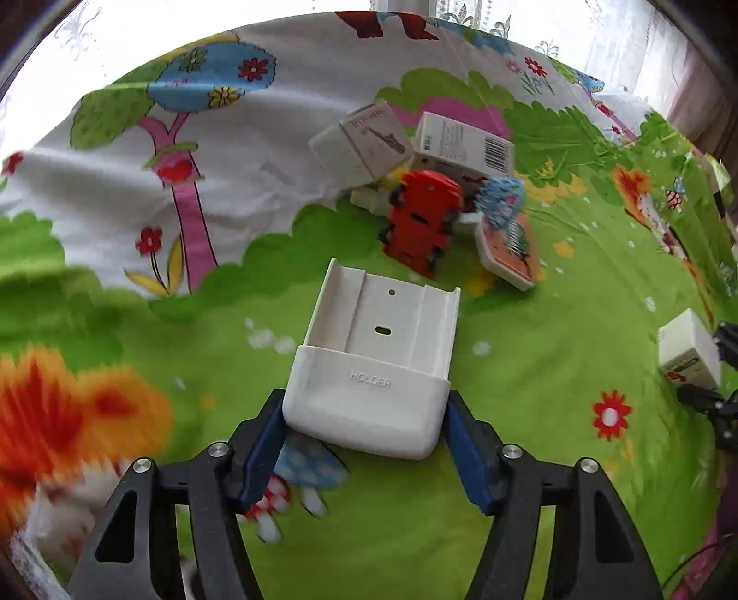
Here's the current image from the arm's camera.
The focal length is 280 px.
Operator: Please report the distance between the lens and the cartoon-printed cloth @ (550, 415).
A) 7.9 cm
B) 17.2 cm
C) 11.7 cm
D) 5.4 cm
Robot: C
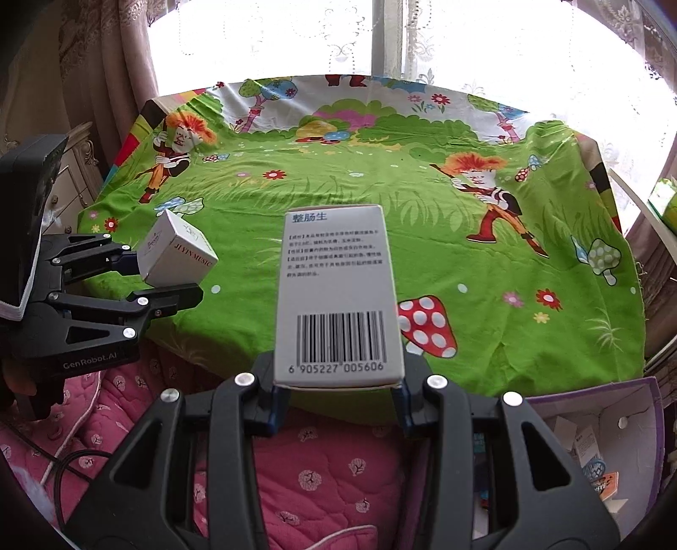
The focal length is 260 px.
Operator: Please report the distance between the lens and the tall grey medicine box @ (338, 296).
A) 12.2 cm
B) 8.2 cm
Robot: B
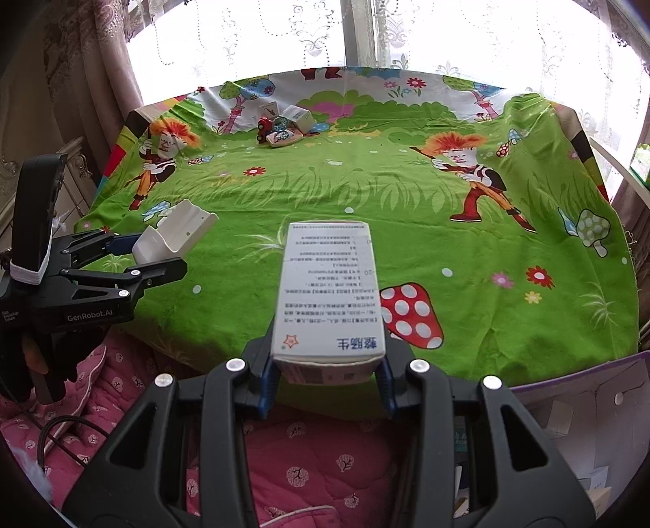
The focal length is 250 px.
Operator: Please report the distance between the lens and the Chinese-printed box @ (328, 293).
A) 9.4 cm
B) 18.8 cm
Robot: A
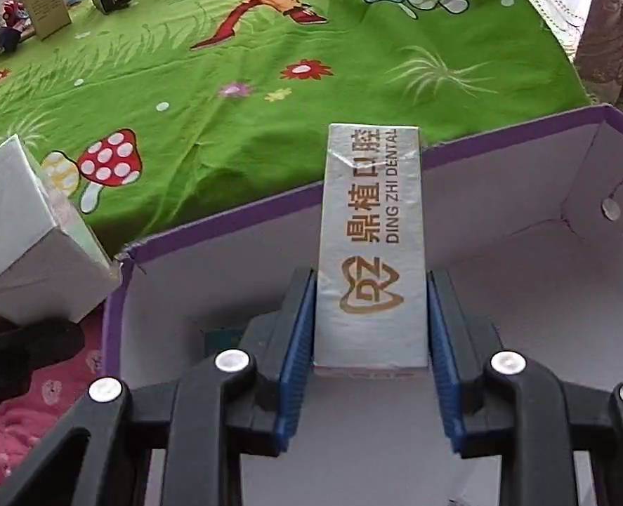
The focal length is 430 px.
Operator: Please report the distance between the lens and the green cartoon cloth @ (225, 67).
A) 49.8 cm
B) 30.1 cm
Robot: B
